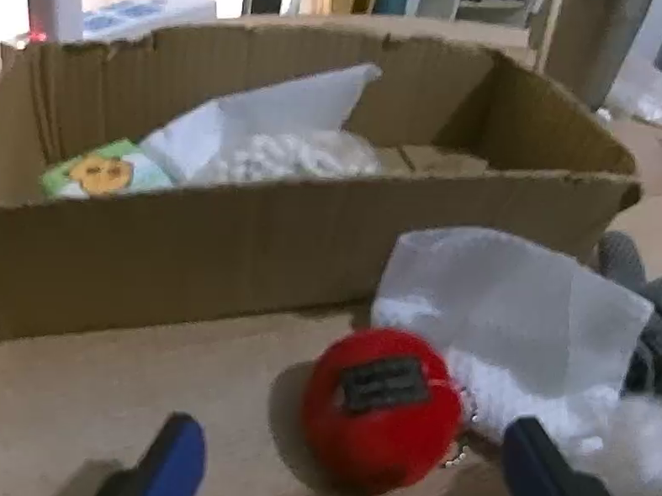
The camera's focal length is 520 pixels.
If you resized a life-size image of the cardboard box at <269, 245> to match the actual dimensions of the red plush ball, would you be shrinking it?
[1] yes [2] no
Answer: [1]
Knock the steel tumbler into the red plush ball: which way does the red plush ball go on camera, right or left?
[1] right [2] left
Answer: [2]
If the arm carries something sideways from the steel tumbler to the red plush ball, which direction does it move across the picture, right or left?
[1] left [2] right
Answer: [1]
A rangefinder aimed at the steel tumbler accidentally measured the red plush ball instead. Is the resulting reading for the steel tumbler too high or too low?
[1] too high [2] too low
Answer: [2]
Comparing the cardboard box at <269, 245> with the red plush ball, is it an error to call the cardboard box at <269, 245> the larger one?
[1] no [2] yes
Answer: [1]
